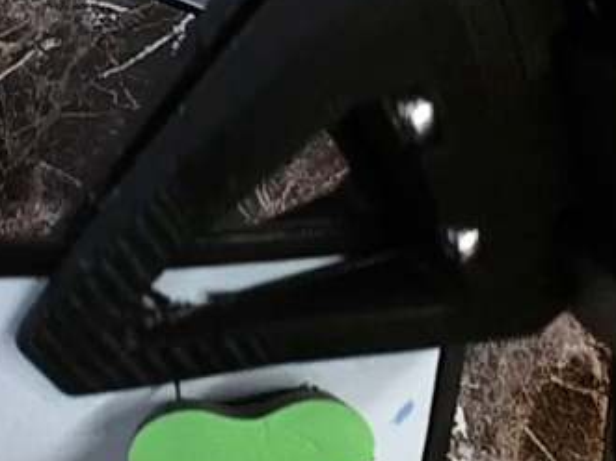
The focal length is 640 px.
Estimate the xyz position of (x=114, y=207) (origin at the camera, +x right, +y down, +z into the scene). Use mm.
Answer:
(-25, -3, 79)

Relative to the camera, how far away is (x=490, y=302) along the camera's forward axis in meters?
0.09

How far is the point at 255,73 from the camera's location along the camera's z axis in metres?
0.07

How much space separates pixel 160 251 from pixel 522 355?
37.1cm

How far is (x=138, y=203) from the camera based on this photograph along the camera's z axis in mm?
76

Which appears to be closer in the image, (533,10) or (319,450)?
(533,10)

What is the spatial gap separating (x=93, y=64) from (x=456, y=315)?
1.424 ft

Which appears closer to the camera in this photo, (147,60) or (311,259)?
(311,259)

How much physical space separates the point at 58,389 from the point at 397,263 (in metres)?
0.06

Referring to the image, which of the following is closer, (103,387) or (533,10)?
(533,10)

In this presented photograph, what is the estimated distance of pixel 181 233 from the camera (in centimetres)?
7.9

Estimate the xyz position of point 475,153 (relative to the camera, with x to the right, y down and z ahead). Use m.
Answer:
(0.020, -0.009, 0.075)

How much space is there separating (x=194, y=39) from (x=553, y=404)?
14.86 inches

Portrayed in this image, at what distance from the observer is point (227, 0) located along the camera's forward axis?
0.09m

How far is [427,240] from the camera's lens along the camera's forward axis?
0.09 metres

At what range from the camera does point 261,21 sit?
2.91 inches

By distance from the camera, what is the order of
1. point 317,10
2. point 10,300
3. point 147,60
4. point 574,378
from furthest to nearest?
point 147,60, point 574,378, point 10,300, point 317,10

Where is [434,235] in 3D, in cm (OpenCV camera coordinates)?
(1.7, 0.1, 8.6)

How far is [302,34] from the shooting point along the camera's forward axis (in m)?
0.07

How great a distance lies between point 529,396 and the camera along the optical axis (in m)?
0.39

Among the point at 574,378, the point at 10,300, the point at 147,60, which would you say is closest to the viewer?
the point at 10,300

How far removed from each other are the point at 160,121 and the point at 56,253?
0.02 m

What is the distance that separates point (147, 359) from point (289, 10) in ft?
0.17
